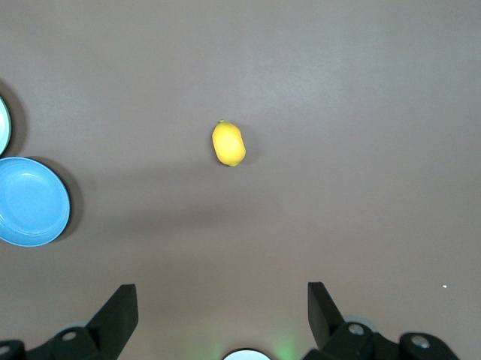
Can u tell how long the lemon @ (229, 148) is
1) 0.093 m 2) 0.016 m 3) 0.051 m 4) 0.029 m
1
